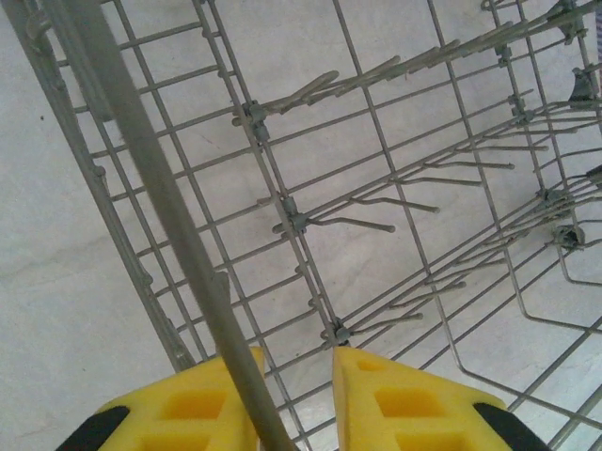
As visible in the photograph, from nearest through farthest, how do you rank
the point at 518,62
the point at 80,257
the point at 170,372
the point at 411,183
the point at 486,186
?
the point at 80,257
the point at 170,372
the point at 411,183
the point at 486,186
the point at 518,62

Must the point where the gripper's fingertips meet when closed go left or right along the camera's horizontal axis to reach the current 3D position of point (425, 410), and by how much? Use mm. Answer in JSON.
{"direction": "right", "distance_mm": 23}

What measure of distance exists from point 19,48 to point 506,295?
52.6cm

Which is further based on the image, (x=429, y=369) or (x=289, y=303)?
(x=429, y=369)

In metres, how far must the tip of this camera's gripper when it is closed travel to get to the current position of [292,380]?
0.249

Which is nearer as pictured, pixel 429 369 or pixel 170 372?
pixel 170 372

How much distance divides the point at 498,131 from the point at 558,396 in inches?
13.93

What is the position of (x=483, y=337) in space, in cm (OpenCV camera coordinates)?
(21.8, 12.9, 42.5)

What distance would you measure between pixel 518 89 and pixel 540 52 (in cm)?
7.6

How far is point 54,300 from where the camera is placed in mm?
247

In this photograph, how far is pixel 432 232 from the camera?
0.397 metres

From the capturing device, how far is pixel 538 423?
45.9 cm

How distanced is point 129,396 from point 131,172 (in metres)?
0.234

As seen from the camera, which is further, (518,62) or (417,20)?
(518,62)

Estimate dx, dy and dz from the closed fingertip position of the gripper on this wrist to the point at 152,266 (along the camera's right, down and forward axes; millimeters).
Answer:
(-107, -6, 181)

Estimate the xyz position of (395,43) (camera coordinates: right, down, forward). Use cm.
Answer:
(10.4, -19.1, 38.2)

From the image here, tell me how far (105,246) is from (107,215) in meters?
0.023

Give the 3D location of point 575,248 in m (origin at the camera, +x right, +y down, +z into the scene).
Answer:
(0.351, 0.028, 0.460)

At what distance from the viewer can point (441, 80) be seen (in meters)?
0.409

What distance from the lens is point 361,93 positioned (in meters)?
0.362

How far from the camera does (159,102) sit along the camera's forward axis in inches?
11.10

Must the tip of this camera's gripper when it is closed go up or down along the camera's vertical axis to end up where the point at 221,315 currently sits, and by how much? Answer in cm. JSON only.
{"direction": "up", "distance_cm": 2.1}

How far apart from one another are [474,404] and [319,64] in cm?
33.6

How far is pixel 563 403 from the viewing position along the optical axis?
482 millimetres

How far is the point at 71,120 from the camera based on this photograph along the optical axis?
25.1 centimetres

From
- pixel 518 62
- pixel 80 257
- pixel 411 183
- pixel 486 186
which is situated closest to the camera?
pixel 80 257

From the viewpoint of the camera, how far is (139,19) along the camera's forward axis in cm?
27.9
